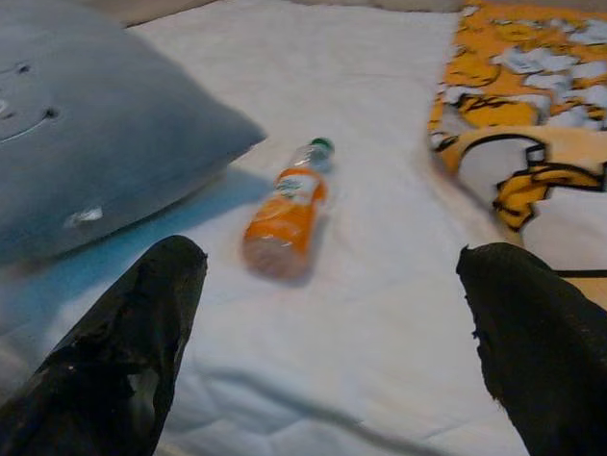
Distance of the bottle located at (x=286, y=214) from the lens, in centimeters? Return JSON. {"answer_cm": 32.7}
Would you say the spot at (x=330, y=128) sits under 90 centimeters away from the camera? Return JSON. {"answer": true}
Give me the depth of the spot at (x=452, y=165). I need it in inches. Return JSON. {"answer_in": 17.0}
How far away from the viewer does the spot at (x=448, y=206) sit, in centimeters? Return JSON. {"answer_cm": 40.8}
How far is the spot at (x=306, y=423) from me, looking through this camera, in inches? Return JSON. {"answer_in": 10.5}
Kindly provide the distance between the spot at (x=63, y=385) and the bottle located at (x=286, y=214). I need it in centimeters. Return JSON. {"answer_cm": 27.6}
